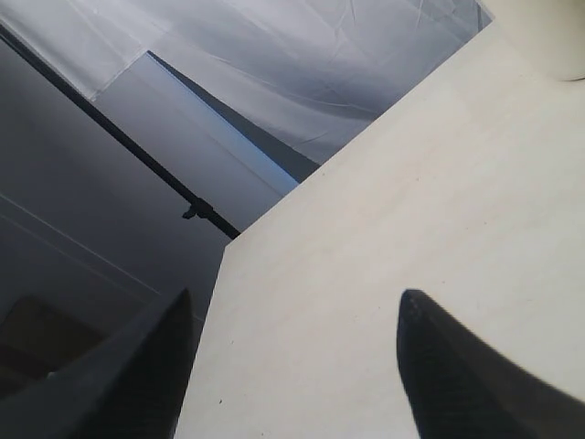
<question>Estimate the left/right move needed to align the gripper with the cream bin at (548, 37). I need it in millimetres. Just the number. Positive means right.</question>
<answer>210</answer>
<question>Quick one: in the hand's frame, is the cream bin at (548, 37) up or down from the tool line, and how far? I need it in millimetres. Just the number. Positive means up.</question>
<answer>65</answer>
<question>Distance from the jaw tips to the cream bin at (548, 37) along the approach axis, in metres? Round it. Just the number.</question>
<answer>0.30</answer>
